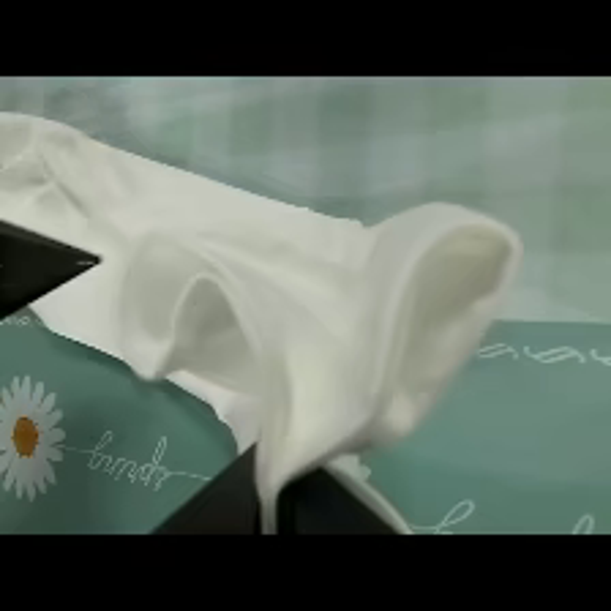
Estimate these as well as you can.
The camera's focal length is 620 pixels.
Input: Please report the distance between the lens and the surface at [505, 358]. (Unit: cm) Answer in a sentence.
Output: The depth of the surface at [505, 358] is 36.4 cm.
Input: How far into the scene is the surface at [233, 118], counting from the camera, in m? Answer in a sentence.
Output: The estimated depth of the surface at [233, 118] from the camera is 0.474 m.
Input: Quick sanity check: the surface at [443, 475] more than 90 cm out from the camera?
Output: no
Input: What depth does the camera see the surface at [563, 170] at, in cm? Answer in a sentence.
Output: Along the camera's viewing axis, the surface at [563, 170] is 34.4 cm out.
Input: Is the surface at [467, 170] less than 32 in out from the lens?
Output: yes
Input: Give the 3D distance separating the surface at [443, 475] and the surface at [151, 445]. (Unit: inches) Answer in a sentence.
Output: The distance from the surface at [443, 475] to the surface at [151, 445] is 9.4 in.
